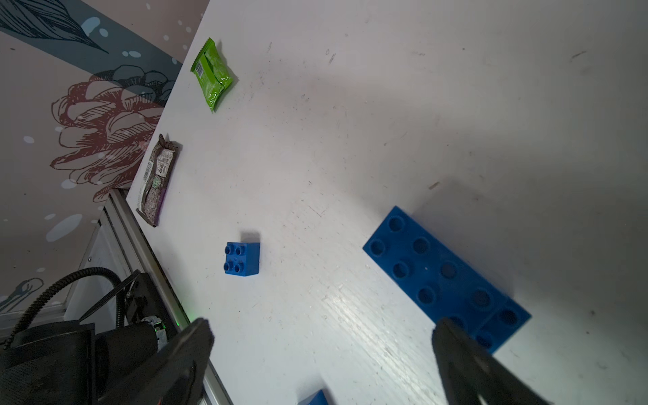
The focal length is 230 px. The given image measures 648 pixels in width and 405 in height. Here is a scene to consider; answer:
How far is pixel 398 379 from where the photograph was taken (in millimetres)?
170

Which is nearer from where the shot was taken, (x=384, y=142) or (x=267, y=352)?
(x=384, y=142)

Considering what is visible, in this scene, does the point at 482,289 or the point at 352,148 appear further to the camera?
the point at 352,148

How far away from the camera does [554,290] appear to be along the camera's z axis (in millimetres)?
136

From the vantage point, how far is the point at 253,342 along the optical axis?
24.0 cm

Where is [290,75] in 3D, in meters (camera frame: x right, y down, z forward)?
(-0.036, -0.132, 0.260)

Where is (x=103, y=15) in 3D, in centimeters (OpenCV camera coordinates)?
(-32.8, -25.8, 34.0)

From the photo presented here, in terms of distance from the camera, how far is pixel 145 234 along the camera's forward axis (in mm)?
374

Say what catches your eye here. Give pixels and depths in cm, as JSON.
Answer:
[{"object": "small blue brick", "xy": [242, 259], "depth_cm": 23.8}, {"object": "brown wrapper", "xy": [157, 179], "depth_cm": 34.6}]

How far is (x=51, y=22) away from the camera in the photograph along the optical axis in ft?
1.025

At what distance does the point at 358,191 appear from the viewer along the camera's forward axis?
203 mm

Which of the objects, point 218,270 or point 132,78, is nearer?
point 218,270

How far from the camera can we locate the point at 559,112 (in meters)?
0.144

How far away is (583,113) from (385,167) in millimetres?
122

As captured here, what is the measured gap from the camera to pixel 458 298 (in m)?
0.109

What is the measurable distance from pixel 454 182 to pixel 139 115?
535 millimetres

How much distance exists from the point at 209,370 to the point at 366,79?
344mm

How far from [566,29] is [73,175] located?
66.2cm
